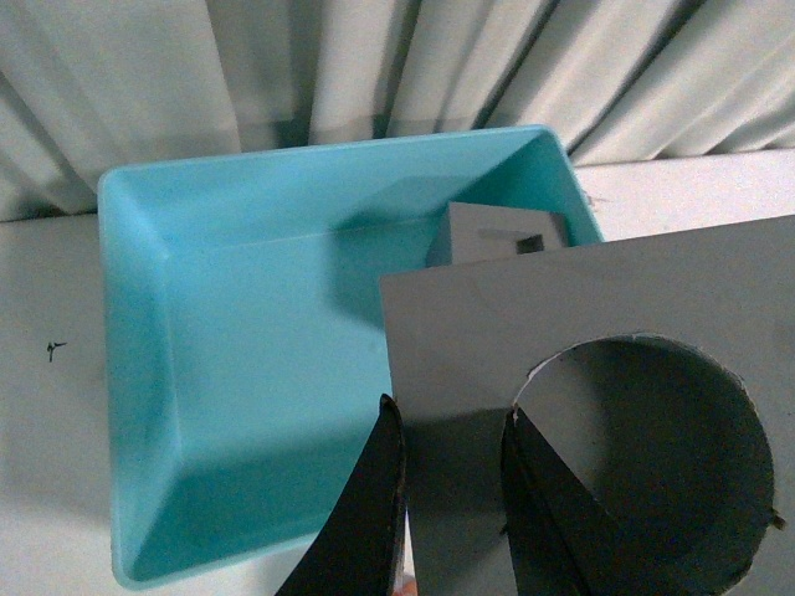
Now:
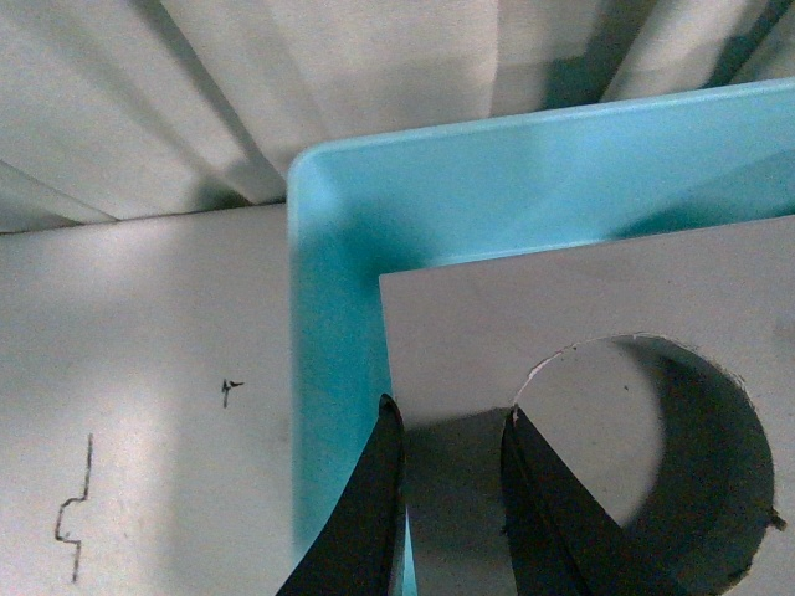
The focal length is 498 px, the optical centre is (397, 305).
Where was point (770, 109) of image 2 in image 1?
[388, 155]
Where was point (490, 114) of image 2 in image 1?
[241, 151]
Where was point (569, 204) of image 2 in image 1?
[297, 209]
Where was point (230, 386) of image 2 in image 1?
[54, 346]
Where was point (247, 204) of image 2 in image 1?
[63, 214]
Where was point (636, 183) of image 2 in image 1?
[334, 195]
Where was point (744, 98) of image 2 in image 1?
[370, 148]
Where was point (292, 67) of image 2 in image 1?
[99, 117]
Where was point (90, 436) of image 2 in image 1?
out of view
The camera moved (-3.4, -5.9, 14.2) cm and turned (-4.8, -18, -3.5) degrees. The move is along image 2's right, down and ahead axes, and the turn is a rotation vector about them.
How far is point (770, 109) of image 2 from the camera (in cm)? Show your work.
In image 1: (388, 155)
Lens distortion: small
With the camera's turn undone = (388, 155) rotated by (4.8, 18, 3.5) degrees = (563, 104)
Shift in x = 563 - 770 = -207 px
Pixels from centre = 563 - 397 = 166 px
Depth = (focal length * move right - pixels from centre * move ahead) / shift = (498 * (-3.4) - 166 * 14.2) / (-207) = (-1693.2 - 2357.2) / (-207) = -4050.4 / (-207) = 19.6 cm
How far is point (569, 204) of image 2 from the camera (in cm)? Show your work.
In image 1: (297, 209)
Lens distortion: small
With the camera's turn undone = (297, 209) rotated by (4.8, 18, 3.5) degrees = (462, 165)
Shift in x = 462 - 569 = -107 px
Pixels from centre = 462 - 397 = 65 px
Depth = (focal length * move right - pixels from centre * move ahead) / shift = (498 * (-3.4) - 65 * 14.2) / (-107) = (-1693.2 - 923) / (-107) = -2616.2 / (-107) = 24.5 cm
